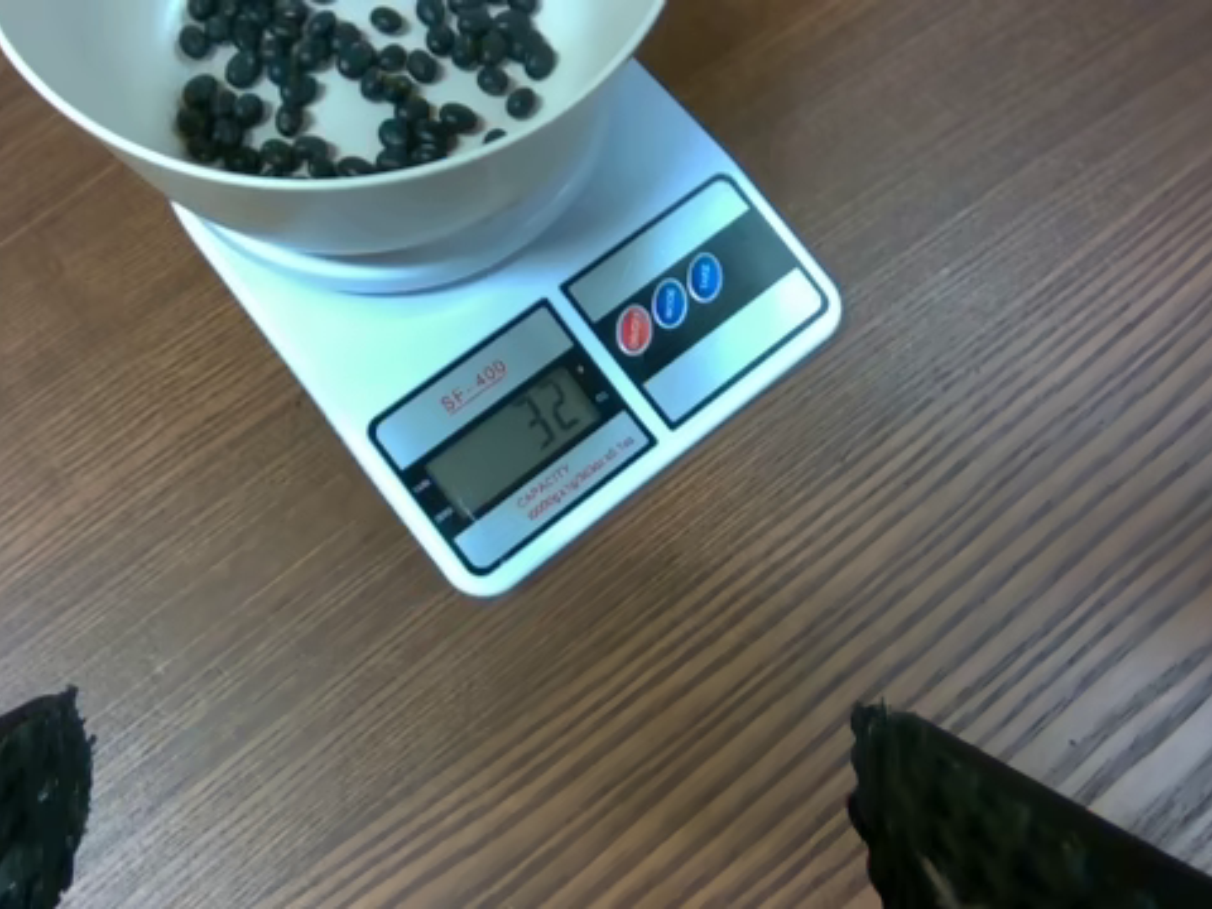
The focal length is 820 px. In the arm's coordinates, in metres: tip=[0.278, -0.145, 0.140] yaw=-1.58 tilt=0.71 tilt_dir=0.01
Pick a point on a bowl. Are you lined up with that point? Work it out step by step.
Bowl: at (342, 223)
Where the gripper would land, going straight down: (491, 702)
Error right in the image ≈ -0.034 m
Error up in the image ≈ 0.106 m
Image right, in the arm's axes = (cos(yaw), sin(yaw)) = (cos(-1.58), sin(-1.58)) = (-0.009, -1.000)
Image up, in the arm's axes = (-sin(yaw), cos(yaw)) = (1.000, -0.009)
Move = error right · image right + error up · image up = -0.034 · (-0.009, -1.000) + 0.106 · (1.000, -0.009) = (0.106, 0.033) m
New position = tip + move = (0.278, -0.145) + (0.106, 0.033) = (0.384, -0.112) m
Distance to move = √(0.106² + 0.033²) = 0.111 m
Lined up (within 0.02 m)? 0.111 ≥ 0.02, so no
